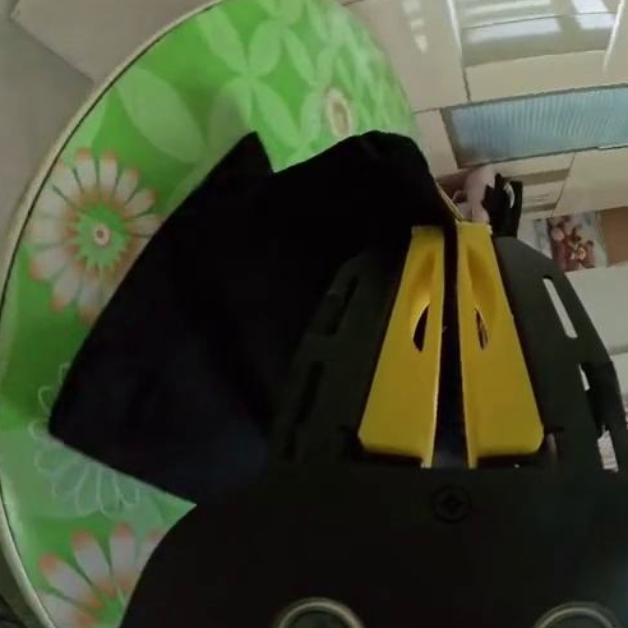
How far is point [603, 127] from where the picture was taken?
Answer: 78.8 centimetres
Let me know the depth of point [504, 201].
Answer: 115.5 centimetres
So how far is point [295, 91] from point [161, 183]?
Answer: 15.0 centimetres
Is point [161, 183] further back in the scene than point [471, 31]?
Answer: no
